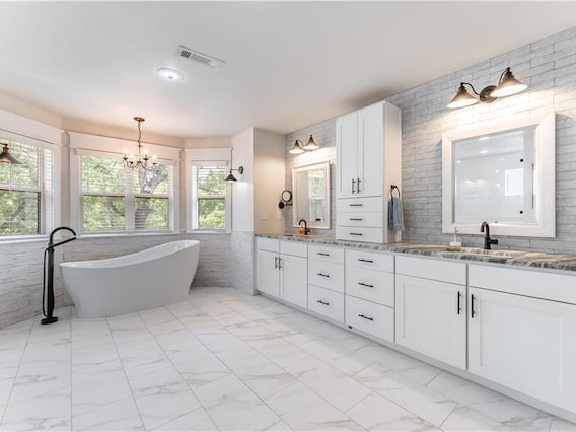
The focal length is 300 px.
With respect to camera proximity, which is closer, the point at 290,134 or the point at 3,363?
the point at 3,363

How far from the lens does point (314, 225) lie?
14.5ft

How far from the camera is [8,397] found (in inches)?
83.6

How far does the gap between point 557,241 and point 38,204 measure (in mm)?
5542

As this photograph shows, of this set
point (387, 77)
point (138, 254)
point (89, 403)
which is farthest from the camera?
point (138, 254)

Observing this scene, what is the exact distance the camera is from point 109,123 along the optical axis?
4.52m

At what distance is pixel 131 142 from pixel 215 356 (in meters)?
3.69

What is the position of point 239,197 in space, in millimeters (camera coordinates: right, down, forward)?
(-779, -308, 5017)

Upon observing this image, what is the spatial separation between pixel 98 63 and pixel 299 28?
1824mm

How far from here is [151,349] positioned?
2.84m

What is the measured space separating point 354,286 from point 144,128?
3.92 metres

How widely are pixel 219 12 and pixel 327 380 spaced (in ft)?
8.79

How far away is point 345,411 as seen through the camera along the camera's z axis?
188cm

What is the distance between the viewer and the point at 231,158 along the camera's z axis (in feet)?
17.1

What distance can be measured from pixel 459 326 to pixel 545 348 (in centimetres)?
49

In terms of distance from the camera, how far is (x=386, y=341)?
2.71 meters

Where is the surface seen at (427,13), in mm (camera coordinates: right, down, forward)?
(934, -1349, 1983)

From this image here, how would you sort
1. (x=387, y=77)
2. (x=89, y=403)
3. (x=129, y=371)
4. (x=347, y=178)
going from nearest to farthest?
1. (x=89, y=403)
2. (x=129, y=371)
3. (x=387, y=77)
4. (x=347, y=178)

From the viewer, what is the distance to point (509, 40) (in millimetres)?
2260

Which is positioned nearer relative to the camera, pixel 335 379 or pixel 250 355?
pixel 335 379

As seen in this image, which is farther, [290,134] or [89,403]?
[290,134]

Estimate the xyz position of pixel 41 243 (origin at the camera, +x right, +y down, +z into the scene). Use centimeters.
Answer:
(-311, 35, 399)

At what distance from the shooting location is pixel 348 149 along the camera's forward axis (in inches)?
135
